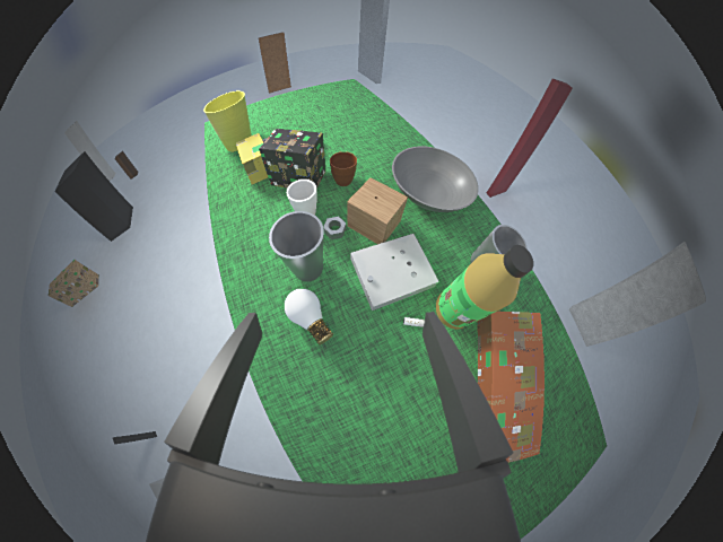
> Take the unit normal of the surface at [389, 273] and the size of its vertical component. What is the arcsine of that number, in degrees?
Roughly 90°.
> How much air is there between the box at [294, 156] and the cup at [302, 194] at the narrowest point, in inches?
Roughly 1.1 inches.
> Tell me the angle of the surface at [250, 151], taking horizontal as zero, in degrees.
Roughly 0°.
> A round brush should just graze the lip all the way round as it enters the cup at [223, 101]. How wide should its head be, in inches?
Roughly 3.7 inches.
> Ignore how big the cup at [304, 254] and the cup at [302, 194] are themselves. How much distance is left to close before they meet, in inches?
Roughly 1.9 inches.
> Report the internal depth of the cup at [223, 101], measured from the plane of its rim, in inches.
Roughly 4.9 inches.
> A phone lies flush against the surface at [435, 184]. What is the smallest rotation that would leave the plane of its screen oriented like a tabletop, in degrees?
Roughly 1°.
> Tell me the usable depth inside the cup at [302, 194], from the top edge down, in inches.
Roughly 2.5 inches.
